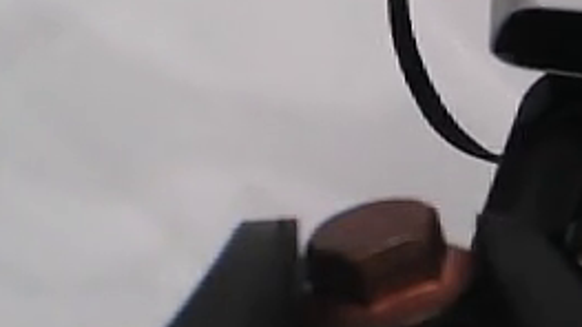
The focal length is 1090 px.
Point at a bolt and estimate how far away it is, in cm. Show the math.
Location: (381, 248)
Edge pixels: (307, 274), (442, 229)
Size in pixels = √((442 − 307)² + (274 − 229)²) = 142 px
True size ≈ 1.4 cm
Distance from the camera = focal length × true size ÷ size in pixels = 1090 × 1.4 ÷ 142 = 10.7 cm
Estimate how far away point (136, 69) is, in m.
0.57
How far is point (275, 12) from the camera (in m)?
0.69
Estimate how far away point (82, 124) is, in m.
0.53
